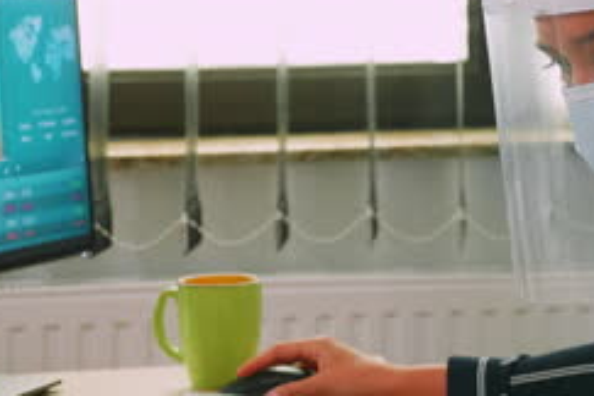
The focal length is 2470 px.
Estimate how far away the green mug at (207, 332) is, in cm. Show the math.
Edge pixels: (209, 273), (208, 391)
Physical size ≈ 9.5 cm
Size in the image = sqrt((209 - 208)^2 + (391 - 273)^2) = 118 px
Depth = focal length * physical size / size in the image = 2470 * 9.5 / 118 = 198.9 cm
